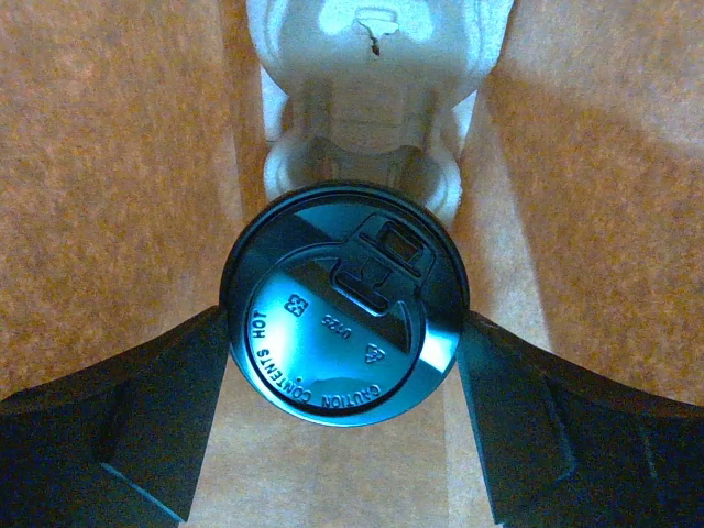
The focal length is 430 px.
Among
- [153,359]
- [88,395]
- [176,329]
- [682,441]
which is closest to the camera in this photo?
[682,441]

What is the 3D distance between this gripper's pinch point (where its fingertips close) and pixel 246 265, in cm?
3.8

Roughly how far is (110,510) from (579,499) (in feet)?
0.266

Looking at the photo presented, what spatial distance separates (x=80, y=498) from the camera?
0.068 m

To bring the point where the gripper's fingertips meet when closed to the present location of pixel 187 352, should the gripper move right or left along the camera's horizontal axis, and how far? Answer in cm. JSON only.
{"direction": "left", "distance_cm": 3.8}

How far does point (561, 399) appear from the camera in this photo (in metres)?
0.076

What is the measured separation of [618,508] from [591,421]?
0.042 feet

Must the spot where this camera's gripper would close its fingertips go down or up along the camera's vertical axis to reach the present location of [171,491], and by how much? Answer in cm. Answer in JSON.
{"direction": "down", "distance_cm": 3.4}

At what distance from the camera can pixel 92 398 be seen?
70 mm

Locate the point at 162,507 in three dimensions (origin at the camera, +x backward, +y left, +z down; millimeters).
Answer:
(-94, 41, 54)

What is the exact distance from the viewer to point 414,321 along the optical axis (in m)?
0.132

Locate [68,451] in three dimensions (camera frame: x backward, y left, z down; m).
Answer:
(-0.063, 0.041, 0.028)

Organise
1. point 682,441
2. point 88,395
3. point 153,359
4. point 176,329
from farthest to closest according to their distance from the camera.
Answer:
point 176,329, point 153,359, point 88,395, point 682,441

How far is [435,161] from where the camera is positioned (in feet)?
0.735

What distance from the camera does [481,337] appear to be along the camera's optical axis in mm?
120

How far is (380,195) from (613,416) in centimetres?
8.4

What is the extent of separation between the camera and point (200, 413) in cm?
11.8

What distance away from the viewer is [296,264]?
131mm

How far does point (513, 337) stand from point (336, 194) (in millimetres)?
64

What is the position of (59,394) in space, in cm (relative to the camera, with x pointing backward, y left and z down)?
(-7.3, 4.9, 2.2)

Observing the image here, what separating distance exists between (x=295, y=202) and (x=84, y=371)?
0.069 metres

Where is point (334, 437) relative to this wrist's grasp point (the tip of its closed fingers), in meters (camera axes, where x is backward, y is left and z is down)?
(-0.041, 0.004, 0.058)

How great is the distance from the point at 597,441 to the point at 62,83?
123mm

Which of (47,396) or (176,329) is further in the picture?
(176,329)

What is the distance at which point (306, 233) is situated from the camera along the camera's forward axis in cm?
12.9

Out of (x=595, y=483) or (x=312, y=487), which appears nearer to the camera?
(x=595, y=483)

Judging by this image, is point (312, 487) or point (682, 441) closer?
point (682, 441)
